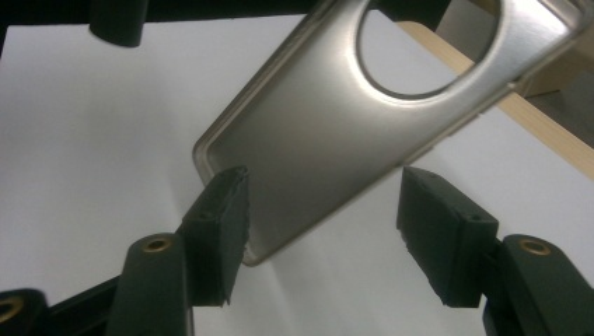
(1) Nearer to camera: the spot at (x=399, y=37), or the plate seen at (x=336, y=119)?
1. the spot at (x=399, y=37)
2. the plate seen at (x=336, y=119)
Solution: 2. the plate seen at (x=336, y=119)
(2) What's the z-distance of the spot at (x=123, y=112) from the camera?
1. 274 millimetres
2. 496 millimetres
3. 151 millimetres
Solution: 1. 274 millimetres
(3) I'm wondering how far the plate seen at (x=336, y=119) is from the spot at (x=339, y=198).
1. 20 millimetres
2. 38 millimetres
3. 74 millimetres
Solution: 2. 38 millimetres
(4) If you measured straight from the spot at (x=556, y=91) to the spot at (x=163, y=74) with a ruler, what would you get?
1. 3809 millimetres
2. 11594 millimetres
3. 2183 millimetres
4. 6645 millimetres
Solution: 3. 2183 millimetres
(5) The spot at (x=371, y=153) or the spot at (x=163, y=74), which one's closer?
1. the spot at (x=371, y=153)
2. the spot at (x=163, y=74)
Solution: 1. the spot at (x=371, y=153)
